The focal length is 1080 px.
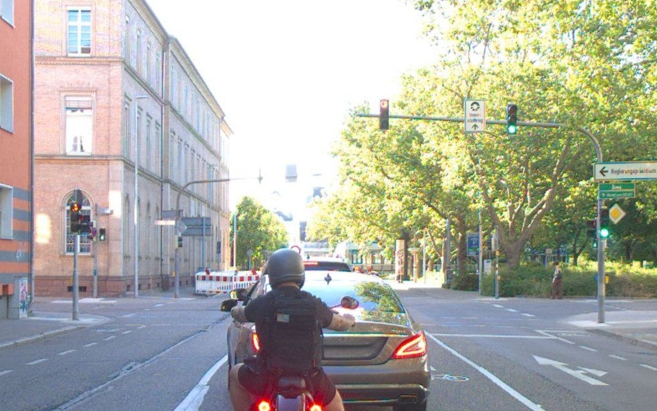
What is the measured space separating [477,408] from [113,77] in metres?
39.4

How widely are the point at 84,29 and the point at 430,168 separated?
27652 mm

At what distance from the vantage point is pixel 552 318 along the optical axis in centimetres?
3274

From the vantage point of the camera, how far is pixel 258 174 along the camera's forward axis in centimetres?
5211

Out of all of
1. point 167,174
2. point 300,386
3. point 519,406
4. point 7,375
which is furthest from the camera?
point 167,174

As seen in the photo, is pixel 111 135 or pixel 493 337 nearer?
pixel 493 337

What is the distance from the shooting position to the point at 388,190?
257ft

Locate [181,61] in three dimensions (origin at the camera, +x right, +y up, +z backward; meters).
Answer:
(-8.90, 8.28, -65.73)

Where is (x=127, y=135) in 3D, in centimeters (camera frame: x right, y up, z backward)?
(-943, 309, -5078)

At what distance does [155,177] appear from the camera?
5741 centimetres

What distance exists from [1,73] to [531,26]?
13.7 metres

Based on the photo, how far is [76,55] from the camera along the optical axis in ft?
190

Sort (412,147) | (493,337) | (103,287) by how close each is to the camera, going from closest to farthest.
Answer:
(493,337) < (103,287) < (412,147)

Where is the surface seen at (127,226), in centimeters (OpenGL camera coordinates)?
(-946, -93, -5072)

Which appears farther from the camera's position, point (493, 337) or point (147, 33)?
point (147, 33)

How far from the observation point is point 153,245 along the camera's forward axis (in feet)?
189

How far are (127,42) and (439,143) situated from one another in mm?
17454

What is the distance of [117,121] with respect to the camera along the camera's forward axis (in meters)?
48.5

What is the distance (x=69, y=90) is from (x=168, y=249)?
14374 millimetres

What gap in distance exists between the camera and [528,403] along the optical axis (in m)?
12.0

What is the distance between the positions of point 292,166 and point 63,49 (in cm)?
1170

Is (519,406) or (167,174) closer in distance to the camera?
(519,406)

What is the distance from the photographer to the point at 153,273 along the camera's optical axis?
57287mm
